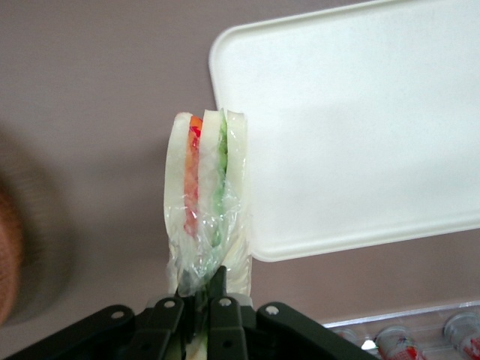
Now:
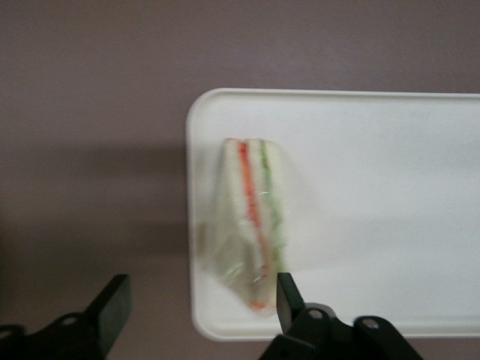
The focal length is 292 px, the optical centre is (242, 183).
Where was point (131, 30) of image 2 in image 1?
out of view
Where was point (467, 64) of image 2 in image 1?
out of view
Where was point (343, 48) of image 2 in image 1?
out of view
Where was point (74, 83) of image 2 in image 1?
[104, 51]
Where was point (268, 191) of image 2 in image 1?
moved
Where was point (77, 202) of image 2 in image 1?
[126, 159]
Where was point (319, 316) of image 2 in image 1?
on the gripper
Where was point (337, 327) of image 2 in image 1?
on the gripper
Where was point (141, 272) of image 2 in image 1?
hidden
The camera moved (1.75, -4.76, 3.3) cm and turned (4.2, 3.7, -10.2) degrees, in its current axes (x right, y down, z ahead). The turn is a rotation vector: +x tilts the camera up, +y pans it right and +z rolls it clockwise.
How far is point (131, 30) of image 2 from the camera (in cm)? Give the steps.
Same point in image 1: out of view, so can't triangulate
Estimated depth ≈ 25.9 cm
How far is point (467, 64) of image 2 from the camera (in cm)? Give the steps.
Same point in image 1: out of view, so can't triangulate
Estimated depth ≈ 27.3 cm
